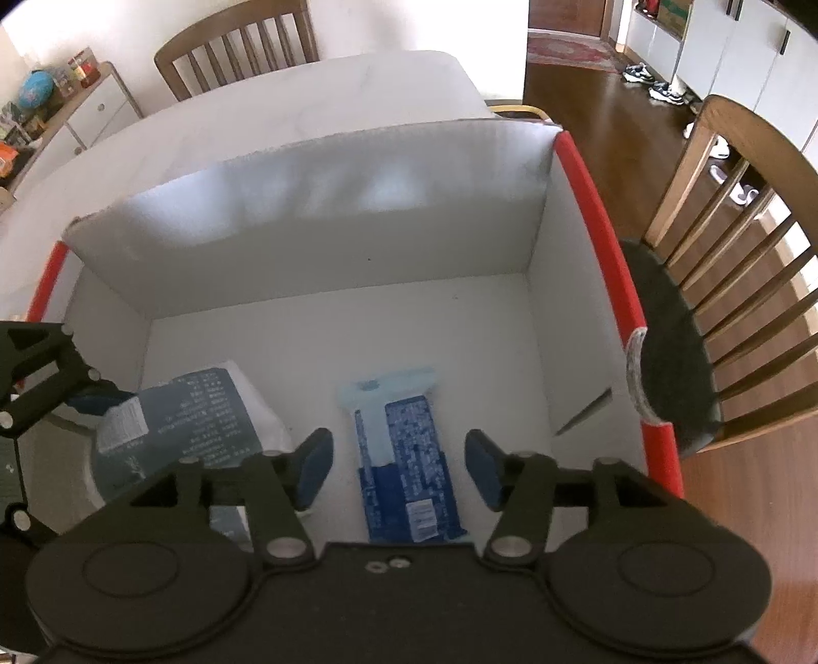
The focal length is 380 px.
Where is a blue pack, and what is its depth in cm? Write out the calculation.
Location: (404, 478)
Endpoints: (358, 469), (442, 452)
Size in pixels = √((442 − 358)² + (469 − 452)²) = 86 px
True size ≈ 3.9 cm
Depth = focal length × true size ÷ size in pixels = 380 × 3.9 ÷ 86 = 17.2 cm
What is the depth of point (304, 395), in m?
0.20
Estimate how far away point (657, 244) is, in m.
0.55
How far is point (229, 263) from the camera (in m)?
0.19
